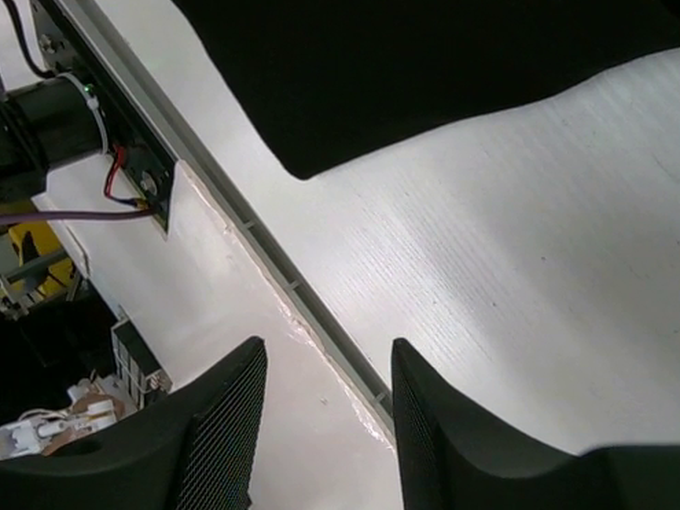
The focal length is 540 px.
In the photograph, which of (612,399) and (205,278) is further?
(205,278)

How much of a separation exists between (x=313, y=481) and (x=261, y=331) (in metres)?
0.187

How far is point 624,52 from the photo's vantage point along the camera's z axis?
0.430ft

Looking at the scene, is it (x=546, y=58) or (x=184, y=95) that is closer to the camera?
(x=546, y=58)

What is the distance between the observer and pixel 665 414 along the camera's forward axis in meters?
0.181

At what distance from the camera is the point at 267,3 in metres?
0.227

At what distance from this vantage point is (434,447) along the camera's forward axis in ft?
0.247

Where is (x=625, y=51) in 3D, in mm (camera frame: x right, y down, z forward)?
(69, -49, 131)

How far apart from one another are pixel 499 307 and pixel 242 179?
0.603 feet

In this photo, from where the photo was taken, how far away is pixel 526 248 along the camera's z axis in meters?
0.194

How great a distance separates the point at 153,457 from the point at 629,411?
0.183 meters

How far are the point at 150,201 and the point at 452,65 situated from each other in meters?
0.342

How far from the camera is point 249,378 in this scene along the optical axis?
0.402 ft

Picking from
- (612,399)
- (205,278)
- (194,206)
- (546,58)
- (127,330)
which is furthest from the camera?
(127,330)

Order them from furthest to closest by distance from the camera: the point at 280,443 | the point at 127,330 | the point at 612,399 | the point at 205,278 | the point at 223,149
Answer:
the point at 127,330
the point at 280,443
the point at 205,278
the point at 223,149
the point at 612,399

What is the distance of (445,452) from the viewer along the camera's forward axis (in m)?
0.071

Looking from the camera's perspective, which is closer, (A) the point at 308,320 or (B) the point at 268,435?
(A) the point at 308,320

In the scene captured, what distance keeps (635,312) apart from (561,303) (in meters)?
0.026

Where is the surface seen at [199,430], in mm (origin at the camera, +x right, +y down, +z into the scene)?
(-22, 28, 84)

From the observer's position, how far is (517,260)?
7.88 inches

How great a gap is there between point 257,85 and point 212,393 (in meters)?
0.188

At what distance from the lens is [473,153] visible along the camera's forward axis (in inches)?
7.58

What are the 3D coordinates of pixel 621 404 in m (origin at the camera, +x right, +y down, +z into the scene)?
(0.104, 0.055, 0.193)
